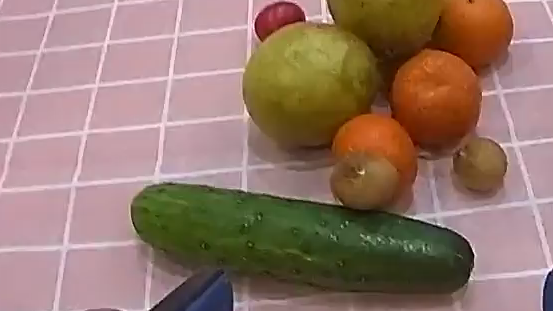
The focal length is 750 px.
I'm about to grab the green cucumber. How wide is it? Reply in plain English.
Best guess: 35 millimeters.
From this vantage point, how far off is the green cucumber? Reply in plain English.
Looks like 310 millimeters.
